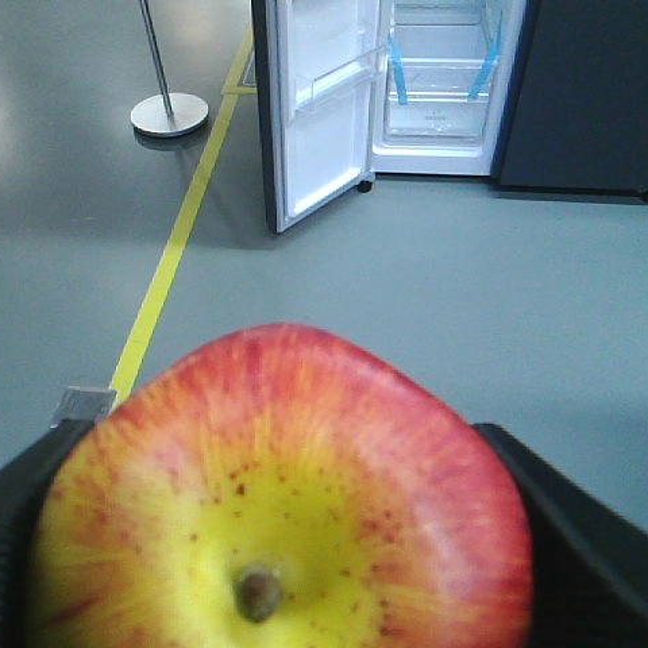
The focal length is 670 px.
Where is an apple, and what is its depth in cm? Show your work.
Position in the image: (282, 496)
Edge pixels: (51, 486), (516, 486)
Size in the image = 516 - 51 = 465 px
Physical size: about 6.4 cm
Depth = focal length * physical size / size in the image = 670 * 6.4 / 465 = 9.2 cm
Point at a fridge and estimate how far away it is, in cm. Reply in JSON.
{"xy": [375, 87], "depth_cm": 176.6}
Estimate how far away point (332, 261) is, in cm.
178.6
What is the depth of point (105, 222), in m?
1.970
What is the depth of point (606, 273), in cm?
169.8
